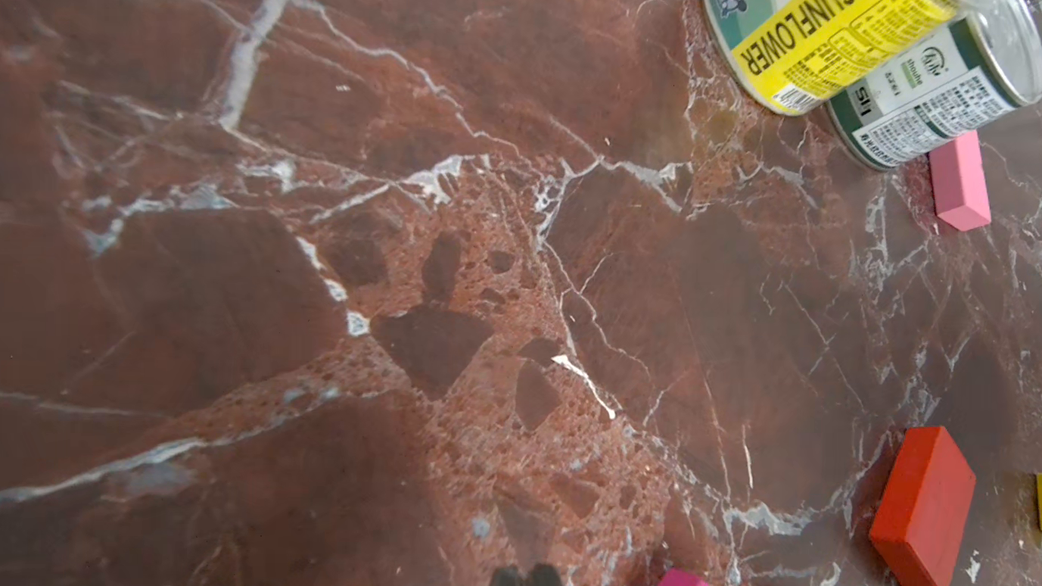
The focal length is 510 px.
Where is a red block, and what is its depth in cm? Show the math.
Position in the image: (916, 534)
Edge pixels: (902, 585), (947, 431)
Apparent size = sqrt((947 - 902)^2 + (585 - 431)^2) = 160 px
Physical size ≈ 6.4 cm
Depth = focal length * physical size / apparent size = 510 * 6.4 / 160 = 20.4 cm
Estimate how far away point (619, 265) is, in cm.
17.4
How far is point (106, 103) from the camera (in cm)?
11.5
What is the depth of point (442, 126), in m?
0.154
